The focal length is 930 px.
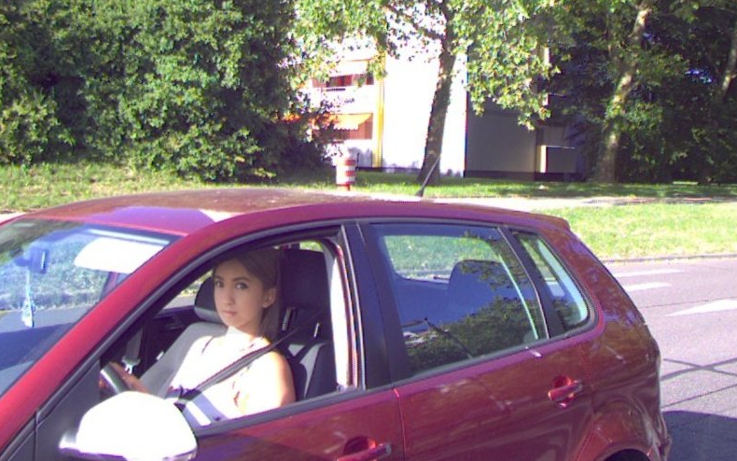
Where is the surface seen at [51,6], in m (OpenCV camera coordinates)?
(-7.55, -5.13, 21.09)

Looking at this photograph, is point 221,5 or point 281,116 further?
point 281,116

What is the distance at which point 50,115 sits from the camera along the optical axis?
20172 mm

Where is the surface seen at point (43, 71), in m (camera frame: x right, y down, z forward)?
(-7.83, -3.67, 21.39)

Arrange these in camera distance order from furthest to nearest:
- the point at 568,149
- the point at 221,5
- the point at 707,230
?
the point at 568,149, the point at 221,5, the point at 707,230

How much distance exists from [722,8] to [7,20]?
32.0 meters

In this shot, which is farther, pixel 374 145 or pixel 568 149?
pixel 568 149

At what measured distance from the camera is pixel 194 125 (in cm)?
2174

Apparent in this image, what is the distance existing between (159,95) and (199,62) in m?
1.48

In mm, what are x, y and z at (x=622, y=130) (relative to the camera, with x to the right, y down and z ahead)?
(9658, -3777, 36862)

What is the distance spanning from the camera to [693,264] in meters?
16.3

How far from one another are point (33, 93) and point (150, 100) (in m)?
2.66

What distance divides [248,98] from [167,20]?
296 cm

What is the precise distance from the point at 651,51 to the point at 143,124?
26226 millimetres

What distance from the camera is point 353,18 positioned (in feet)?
70.1

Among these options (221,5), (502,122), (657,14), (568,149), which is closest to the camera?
(221,5)

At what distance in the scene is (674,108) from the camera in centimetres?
3969

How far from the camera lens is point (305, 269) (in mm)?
3982

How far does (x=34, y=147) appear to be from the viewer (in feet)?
64.7

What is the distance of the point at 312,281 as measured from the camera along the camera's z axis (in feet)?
13.3

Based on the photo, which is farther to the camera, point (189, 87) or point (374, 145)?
point (374, 145)

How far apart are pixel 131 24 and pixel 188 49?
4.98 ft

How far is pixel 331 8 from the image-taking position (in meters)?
21.0
